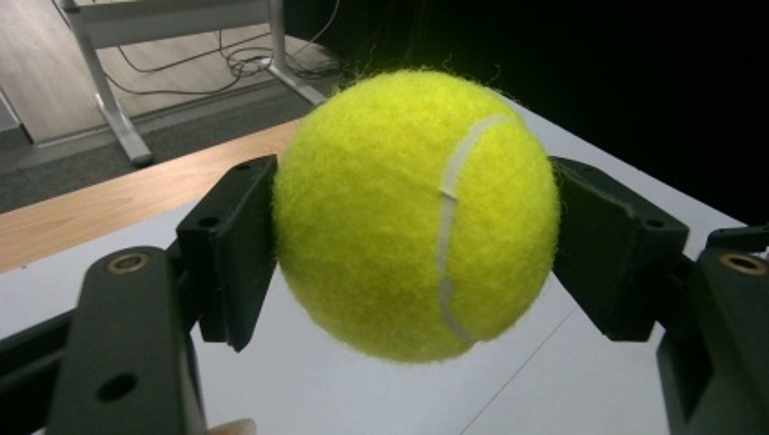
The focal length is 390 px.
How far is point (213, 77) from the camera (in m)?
1.918
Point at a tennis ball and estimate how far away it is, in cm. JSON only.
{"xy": [414, 207], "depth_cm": 7.8}
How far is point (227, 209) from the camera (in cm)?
8.2
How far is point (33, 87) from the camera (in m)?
1.637
